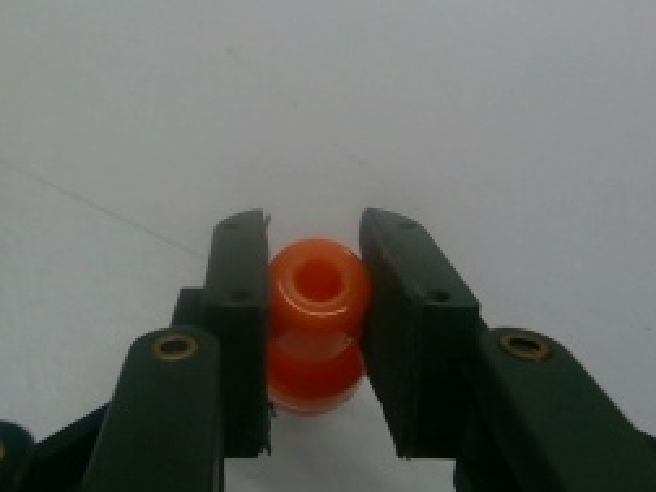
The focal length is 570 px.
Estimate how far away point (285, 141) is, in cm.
19.4
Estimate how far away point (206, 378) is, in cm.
6.4
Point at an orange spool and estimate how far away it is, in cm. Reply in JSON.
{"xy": [321, 287], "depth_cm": 9.5}
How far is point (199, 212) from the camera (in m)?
0.176
